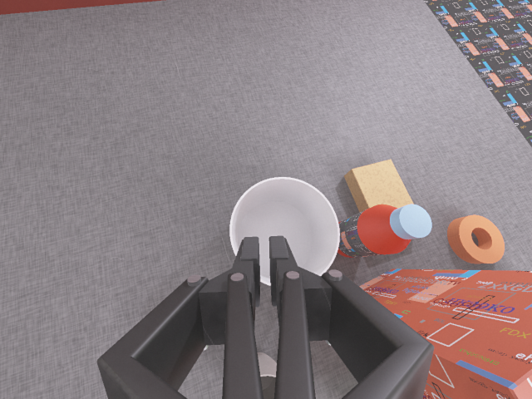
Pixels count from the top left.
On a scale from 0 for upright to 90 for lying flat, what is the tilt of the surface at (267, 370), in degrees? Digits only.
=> 1
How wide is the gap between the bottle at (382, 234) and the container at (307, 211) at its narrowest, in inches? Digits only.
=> 0.9
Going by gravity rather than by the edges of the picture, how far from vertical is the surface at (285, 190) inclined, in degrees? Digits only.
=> 3
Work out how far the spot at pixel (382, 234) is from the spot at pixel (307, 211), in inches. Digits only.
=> 4.0
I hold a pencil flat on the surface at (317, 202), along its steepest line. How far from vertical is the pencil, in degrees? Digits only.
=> 1
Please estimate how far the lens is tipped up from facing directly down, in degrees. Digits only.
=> 18
